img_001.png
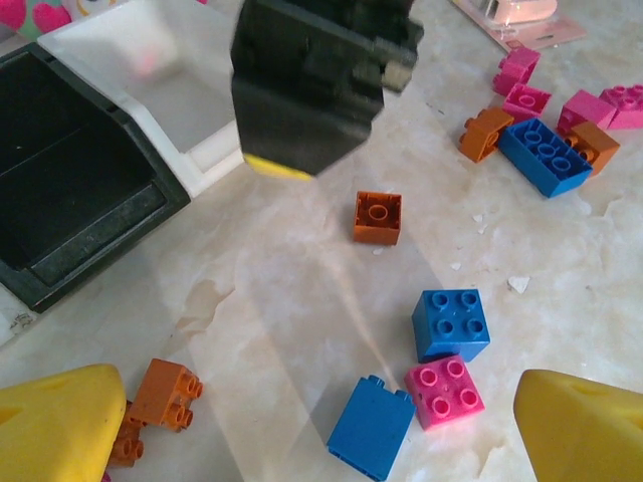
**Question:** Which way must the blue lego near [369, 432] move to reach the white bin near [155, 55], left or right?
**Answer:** left

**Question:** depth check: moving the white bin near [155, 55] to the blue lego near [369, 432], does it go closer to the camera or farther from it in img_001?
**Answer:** closer

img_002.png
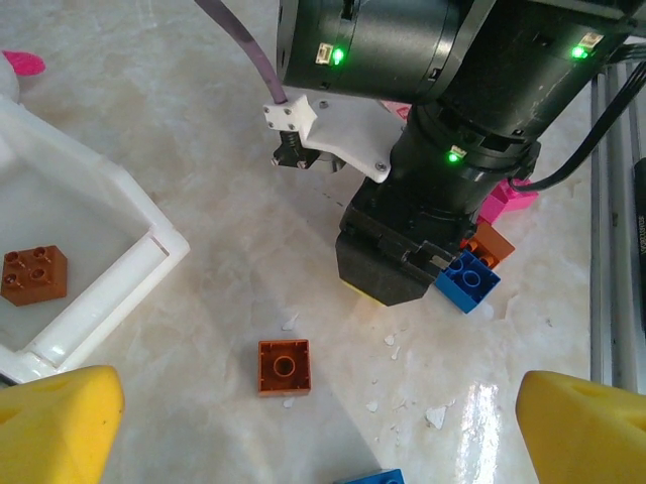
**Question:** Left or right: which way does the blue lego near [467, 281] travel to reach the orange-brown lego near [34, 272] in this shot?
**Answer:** left

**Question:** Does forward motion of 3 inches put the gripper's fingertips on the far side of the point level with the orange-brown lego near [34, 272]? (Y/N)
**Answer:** N

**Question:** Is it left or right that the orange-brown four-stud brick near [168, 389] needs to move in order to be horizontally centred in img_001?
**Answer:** right

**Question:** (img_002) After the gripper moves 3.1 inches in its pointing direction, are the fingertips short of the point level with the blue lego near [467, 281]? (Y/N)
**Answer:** Y

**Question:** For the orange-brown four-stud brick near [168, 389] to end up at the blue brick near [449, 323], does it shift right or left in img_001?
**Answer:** right

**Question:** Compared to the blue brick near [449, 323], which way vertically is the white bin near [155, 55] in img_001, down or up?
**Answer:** up

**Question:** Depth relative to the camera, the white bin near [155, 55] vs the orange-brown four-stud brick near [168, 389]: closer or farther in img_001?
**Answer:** farther

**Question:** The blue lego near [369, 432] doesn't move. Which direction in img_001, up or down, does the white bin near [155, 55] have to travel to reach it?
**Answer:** down

